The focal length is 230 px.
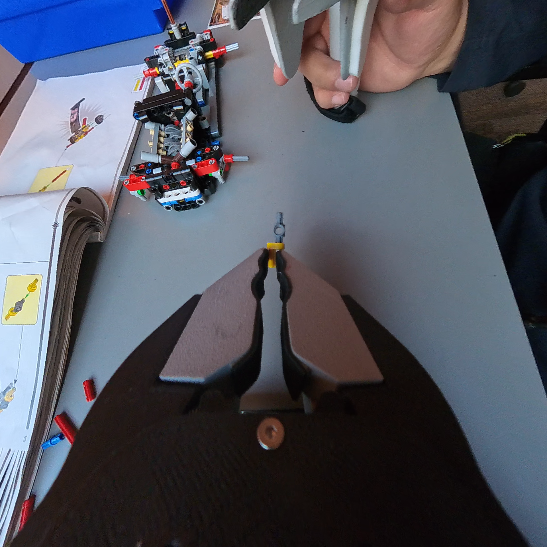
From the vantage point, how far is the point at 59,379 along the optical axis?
17.7 cm

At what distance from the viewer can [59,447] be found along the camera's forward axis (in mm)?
163

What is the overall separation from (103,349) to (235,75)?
325 millimetres

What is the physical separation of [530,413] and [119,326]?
0.902ft

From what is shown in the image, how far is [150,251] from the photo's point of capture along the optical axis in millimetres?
209

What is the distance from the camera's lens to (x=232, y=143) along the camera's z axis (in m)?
0.237

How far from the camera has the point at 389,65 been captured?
0.204m

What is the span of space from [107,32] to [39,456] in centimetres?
52.6

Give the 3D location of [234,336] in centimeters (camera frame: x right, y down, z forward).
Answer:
(-1.3, 2.1, 7.7)

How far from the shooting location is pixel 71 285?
190 mm

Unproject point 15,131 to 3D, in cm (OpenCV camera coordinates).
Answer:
(-34.3, -18.9, 30.6)

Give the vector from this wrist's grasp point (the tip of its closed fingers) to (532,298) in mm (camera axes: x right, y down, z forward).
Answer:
(189, 34, 15)

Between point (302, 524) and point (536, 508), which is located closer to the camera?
point (302, 524)

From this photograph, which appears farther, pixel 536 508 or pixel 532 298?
pixel 532 298

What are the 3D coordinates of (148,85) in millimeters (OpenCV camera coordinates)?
(-157, -238, 290)

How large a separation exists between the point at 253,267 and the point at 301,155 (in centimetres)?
15.5

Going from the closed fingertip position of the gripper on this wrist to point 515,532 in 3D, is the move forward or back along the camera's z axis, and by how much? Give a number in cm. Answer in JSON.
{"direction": "back", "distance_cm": 11.1}

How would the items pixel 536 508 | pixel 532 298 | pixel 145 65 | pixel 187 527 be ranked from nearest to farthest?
pixel 187 527 → pixel 536 508 → pixel 532 298 → pixel 145 65

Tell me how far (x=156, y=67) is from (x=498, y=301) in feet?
1.351

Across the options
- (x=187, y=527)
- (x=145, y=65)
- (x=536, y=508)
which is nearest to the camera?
(x=187, y=527)

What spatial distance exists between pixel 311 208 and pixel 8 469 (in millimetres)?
285

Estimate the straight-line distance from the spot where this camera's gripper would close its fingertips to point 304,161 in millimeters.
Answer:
112

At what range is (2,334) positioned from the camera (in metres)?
0.177

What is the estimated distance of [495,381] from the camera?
0.436 ft

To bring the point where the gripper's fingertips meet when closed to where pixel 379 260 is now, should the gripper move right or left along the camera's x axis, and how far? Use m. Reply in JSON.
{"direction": "right", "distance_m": 0.078}

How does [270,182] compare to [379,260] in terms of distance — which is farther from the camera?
[270,182]

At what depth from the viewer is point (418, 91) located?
0.220 m
